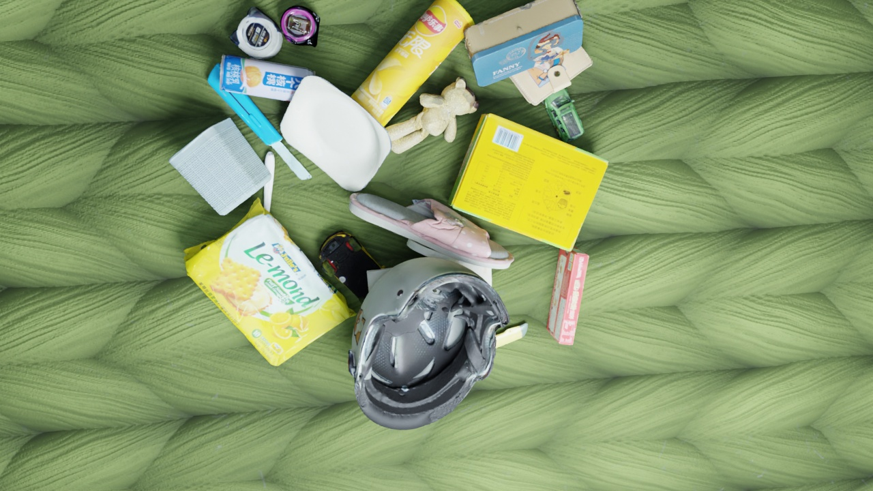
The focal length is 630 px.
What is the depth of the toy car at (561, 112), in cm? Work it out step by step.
Endpoints: (553, 93), (575, 140)
Physical size ≈ 8.2 cm
Apparent size = sqrt((575 - 553)^2 + (140 - 93)^2) = 52 px
Distance from the camera = focal length * physical size / apparent size = 630 * 8.2 / 52 = 99.3 cm
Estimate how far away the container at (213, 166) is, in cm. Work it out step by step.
Endpoints: (197, 136), (247, 199)
Physical size ≈ 12.2 cm
Apparent size = sqrt((247 - 197)^2 + (199 - 136)^2) = 80 px
Distance from the camera = focal length * physical size / apparent size = 630 * 12.2 / 80 = 96.1 cm
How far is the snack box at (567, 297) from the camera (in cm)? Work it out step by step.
Endpoints: (574, 249), (558, 343)
Physical size ≈ 15.7 cm
Apparent size = sqrt((574 - 558)^2 + (343 - 249)^2) = 95 px
Distance from the camera = focal length * physical size / apparent size = 630 * 15.7 / 95 = 104.1 cm
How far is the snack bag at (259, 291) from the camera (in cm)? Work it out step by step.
Endpoints: (223, 234), (314, 341)
Physical size ≈ 22.1 cm
Apparent size = sqrt((314 - 223)^2 + (341 - 234)^2) = 140 px
Distance from the camera = focal length * physical size / apparent size = 630 * 22.1 / 140 = 99.5 cm
